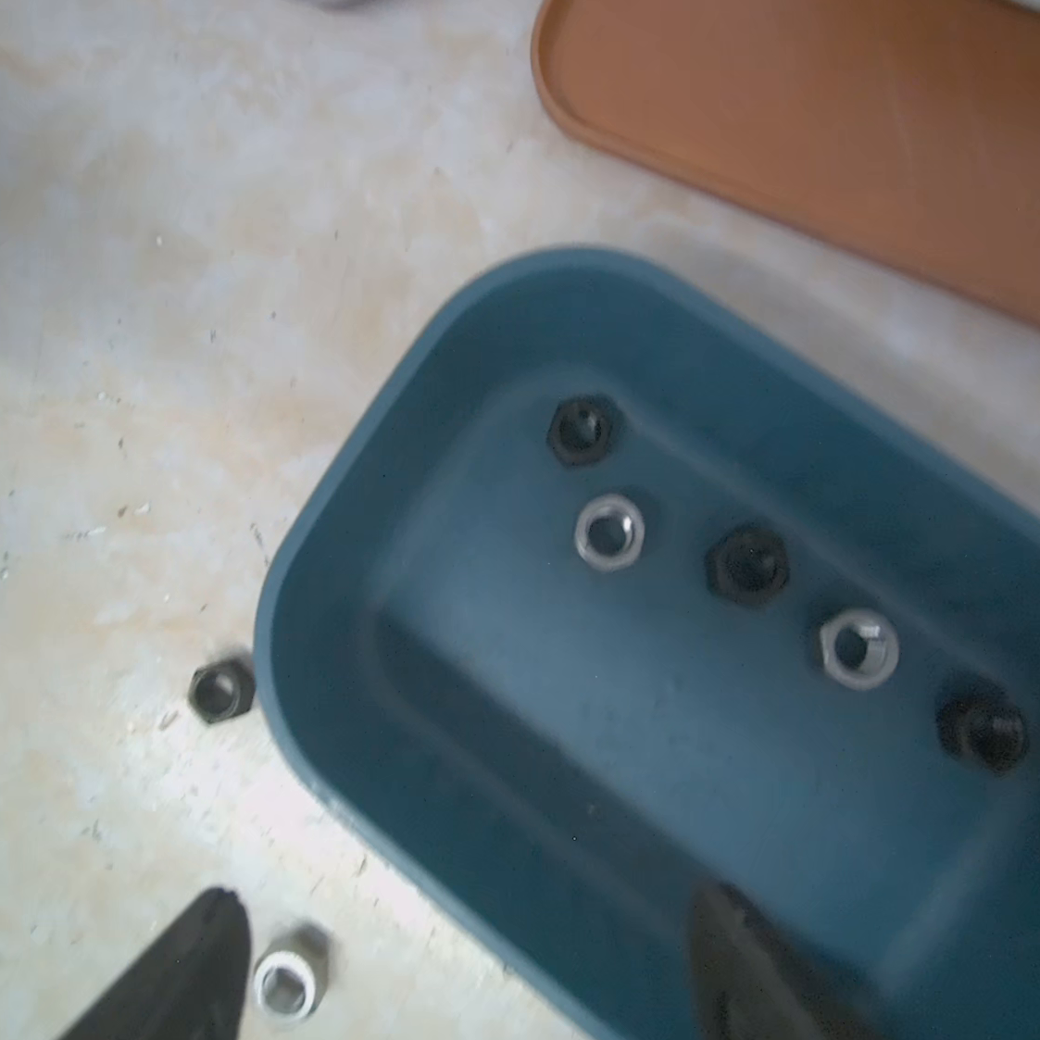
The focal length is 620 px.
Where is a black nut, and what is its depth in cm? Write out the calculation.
Position in the image: (745, 563)
Edges: (717, 594), (781, 540)
Span in pixels = √((781 - 717)² + (594 - 540)²) = 84 px
True span ≈ 2.7 cm
Distance from the camera = focal length × true span / span in pixels = 620 × 2.7 / 84 = 19.9 cm
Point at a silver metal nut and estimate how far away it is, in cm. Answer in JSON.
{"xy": [862, 671], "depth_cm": 20.7}
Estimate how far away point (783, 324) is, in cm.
22.5
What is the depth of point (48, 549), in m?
0.255
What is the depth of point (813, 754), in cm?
21.6
